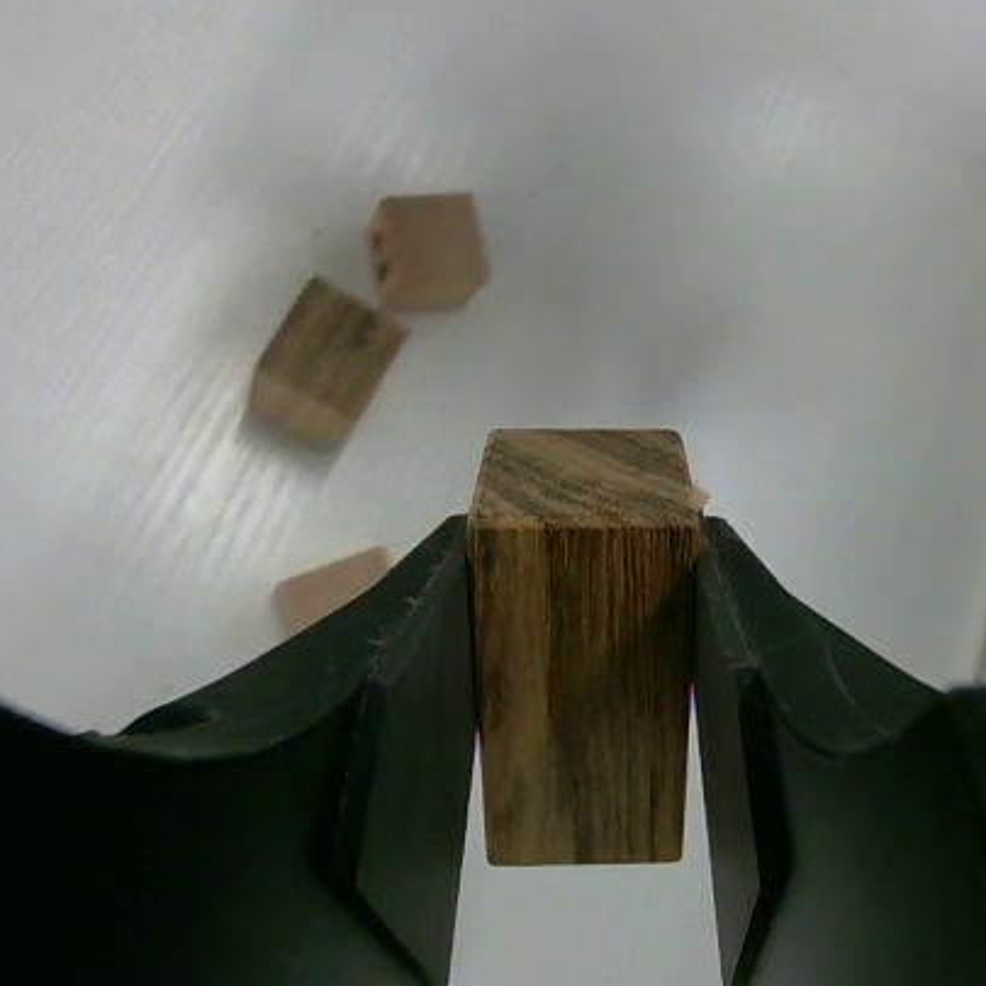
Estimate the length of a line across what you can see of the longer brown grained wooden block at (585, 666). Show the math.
Physical span ≈ 6.5 cm
Endpoints: (585, 432), (585, 863)
Span in the image = 863 - 432 = 431 px
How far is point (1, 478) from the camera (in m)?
0.264
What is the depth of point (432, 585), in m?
0.112
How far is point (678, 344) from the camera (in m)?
0.363
